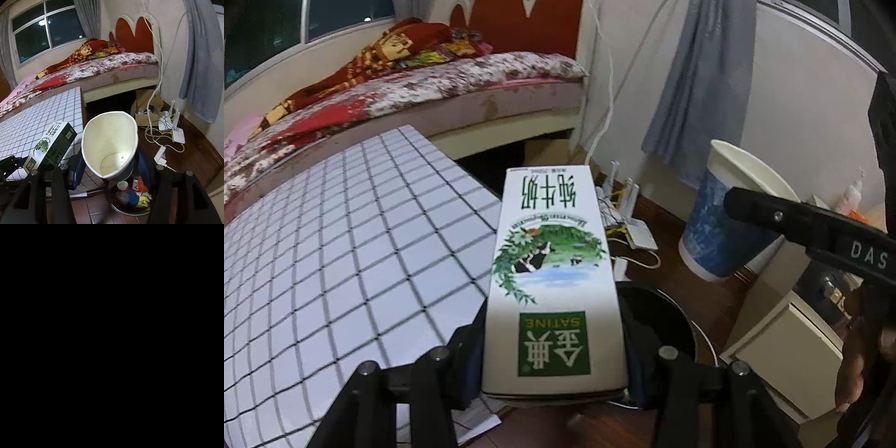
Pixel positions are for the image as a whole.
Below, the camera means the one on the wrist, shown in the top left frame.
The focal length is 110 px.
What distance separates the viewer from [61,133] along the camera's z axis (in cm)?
17.1

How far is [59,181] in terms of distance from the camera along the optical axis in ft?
0.187

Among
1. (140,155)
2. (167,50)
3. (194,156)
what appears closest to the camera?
(140,155)

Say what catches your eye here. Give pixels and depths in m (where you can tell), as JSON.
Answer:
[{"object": "black trash bin", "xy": [127, 208], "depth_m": 0.348}, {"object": "cardboard box", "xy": [146, 119]}, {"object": "bed", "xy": [93, 69], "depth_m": 0.714}]

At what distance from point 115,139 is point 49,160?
12.0cm

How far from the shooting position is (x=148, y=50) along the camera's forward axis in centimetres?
85.2

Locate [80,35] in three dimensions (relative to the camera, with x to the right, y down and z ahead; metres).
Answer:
(-0.633, -1.556, 1.669)

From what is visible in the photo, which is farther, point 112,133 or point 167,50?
point 167,50

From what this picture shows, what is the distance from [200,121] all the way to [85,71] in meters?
0.935

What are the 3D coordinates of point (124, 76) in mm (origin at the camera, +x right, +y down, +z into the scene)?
(100, -282, 789)

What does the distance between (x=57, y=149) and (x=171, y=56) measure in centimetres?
95.3

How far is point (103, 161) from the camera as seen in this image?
0.427 ft

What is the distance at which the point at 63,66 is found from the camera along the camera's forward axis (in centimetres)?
129.1

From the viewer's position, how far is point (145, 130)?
822 mm

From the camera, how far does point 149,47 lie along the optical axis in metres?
0.830

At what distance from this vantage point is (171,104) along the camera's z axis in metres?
0.830

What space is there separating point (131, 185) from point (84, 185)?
0.266 metres

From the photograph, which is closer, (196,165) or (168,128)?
(196,165)
